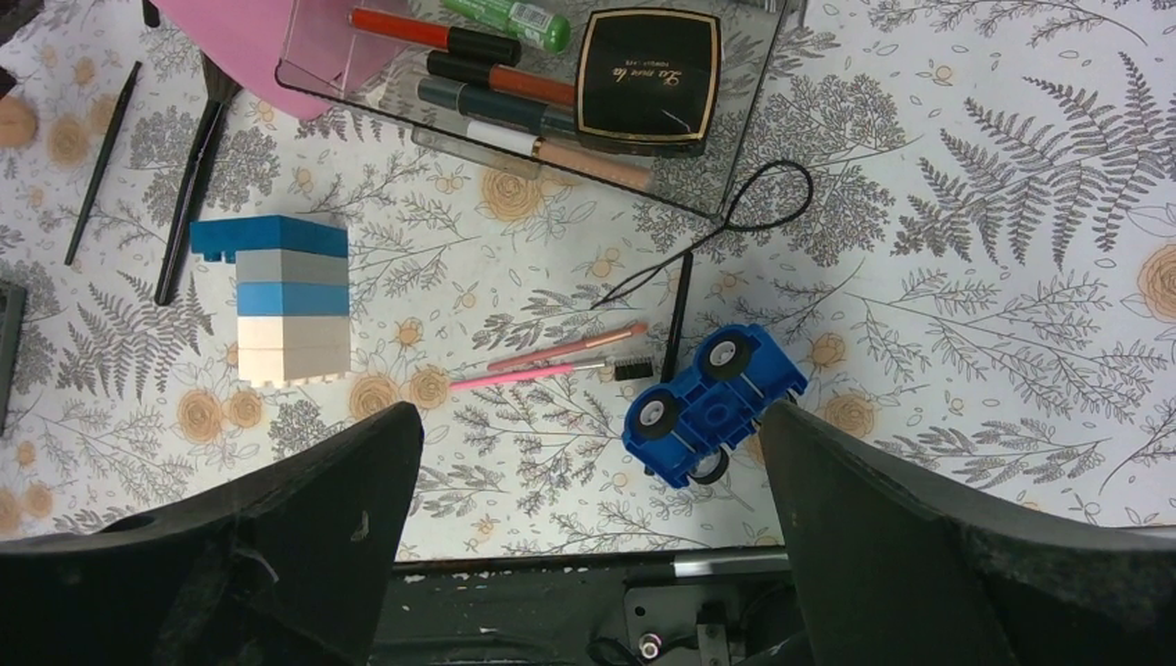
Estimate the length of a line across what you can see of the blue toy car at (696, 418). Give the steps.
Real size ≈ 9.6 cm
Edge pixels: (648, 469), (771, 340)
Apparent size = √((771 - 648)² + (469 - 340)²) = 178 px
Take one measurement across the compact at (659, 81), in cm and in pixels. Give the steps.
Real size ≈ 6.5 cm
Edge pixels: (577, 76), (717, 86)
Apparent size = √((717 - 577)² + (86 - 76)²) = 140 px
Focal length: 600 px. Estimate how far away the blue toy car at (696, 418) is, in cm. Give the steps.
Distance = focal length · real size / apparent size = 600 · 9.6 / 178 = 32.4 cm
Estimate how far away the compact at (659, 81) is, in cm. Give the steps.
Distance = focal length · real size / apparent size = 600 · 6.5 / 140 = 27.9 cm
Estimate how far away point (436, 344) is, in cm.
39.3
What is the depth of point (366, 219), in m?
0.401
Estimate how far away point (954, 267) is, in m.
0.322
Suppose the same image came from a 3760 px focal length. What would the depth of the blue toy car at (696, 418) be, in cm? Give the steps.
Distance = focal length · real size / apparent size = 3760 · 9.6 / 178 = 202.8 cm
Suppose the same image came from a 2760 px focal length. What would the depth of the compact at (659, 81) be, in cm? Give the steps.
Distance = focal length · real size / apparent size = 2760 · 6.5 / 140 = 128.1 cm
